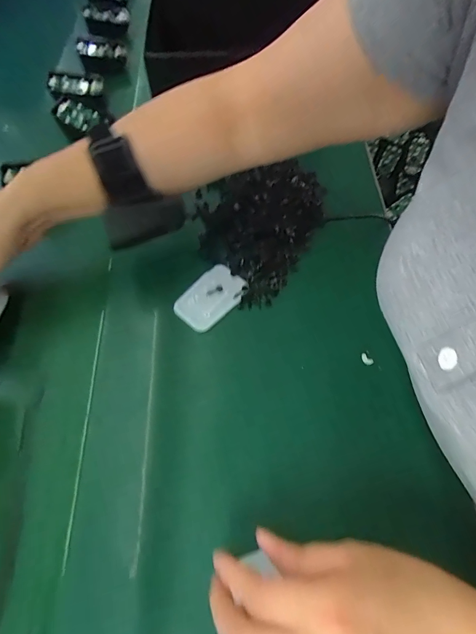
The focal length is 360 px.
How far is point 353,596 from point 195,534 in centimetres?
14.2

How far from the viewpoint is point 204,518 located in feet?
0.947

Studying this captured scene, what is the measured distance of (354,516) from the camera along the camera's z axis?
0.939 feet

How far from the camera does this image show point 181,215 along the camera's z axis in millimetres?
330

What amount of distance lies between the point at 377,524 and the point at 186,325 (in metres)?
0.225

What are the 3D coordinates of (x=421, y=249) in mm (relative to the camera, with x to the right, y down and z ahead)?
(108, -39, 212)

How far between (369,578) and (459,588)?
0.048 meters

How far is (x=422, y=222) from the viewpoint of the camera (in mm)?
215

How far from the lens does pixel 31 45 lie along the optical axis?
85.6 cm

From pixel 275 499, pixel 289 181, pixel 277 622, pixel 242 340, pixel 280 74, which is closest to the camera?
pixel 277 622

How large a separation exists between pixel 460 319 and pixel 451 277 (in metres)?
0.024

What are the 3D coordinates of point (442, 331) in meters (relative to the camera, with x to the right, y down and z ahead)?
(0.111, 0.008, 0.196)

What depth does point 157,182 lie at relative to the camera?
0.313m

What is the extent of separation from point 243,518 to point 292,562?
9.2cm

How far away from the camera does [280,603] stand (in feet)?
0.605

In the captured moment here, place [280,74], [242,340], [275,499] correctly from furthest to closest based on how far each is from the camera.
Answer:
[242,340]
[275,499]
[280,74]

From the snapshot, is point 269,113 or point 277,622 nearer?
point 277,622

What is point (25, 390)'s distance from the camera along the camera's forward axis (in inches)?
12.65

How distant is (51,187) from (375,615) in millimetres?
340

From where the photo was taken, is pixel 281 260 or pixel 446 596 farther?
pixel 281 260

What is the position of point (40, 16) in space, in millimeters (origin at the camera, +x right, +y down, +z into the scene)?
(-442, -674, 814)

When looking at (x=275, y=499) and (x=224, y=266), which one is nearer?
(x=275, y=499)

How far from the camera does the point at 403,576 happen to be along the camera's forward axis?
0.625ft
